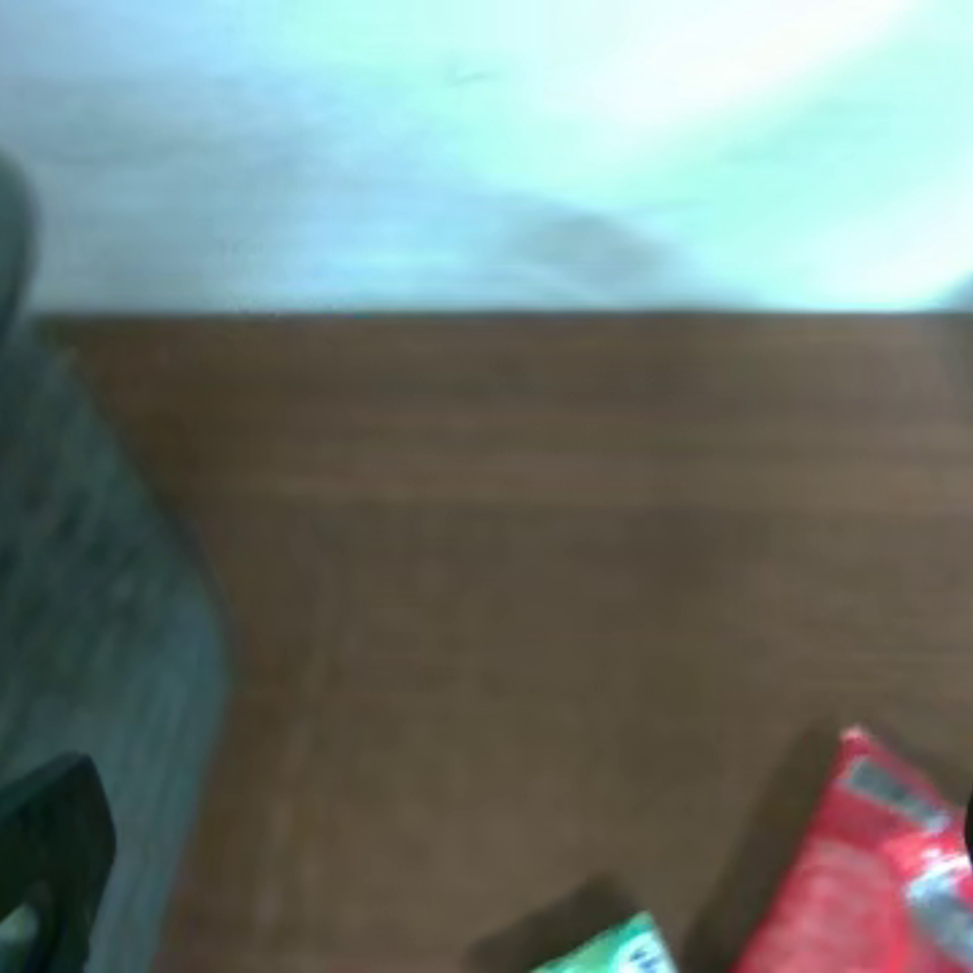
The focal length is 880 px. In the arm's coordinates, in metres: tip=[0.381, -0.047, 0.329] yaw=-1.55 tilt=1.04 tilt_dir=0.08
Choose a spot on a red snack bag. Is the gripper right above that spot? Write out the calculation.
Red snack bag: at (877, 909)
Where the gripper would land: below the picture
Offset right in the picture: about 0.106 m
Offset up in the picture: about 0.027 m
Picture right, in the arm's axes = (cos(yaw), sin(yaw)) = (cos(-1.55), sin(-1.55)) = (0.021, -1.000)
Picture up, in the arm's axes = (-sin(yaw), cos(yaw)) = (1.000, 0.021)
Move = offset right * picture right + offset up * picture up = 0.106 * (0.021, -1.000) + 0.027 * (1.000, 0.021) = (0.029, -0.105) m
Target = tip + move = (0.381, -0.047) + (0.029, -0.105) = (0.410, -0.152) m
Length of the move = sqrt(0.029^2 + (-0.105)^2) = 0.109 m
Lined up (within 0.02 m)? 0.109 >= 0.02, so no
